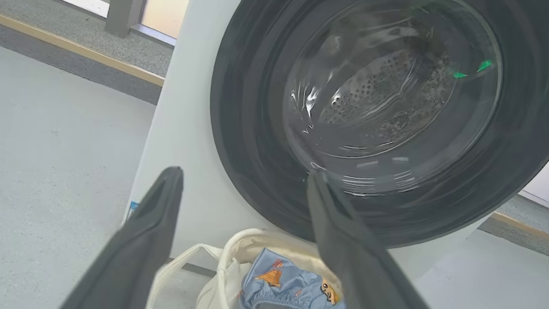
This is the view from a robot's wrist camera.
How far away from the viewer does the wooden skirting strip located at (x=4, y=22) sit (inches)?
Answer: Approx. 38.2 inches.
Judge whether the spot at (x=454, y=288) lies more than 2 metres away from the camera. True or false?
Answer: False.
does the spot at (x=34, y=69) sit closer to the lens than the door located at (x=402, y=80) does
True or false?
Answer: False.
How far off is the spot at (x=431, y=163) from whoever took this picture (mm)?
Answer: Approx. 538 millimetres.
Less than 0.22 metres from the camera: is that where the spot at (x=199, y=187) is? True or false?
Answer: False.
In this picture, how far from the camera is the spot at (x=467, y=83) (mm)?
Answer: Approx. 470 millimetres.
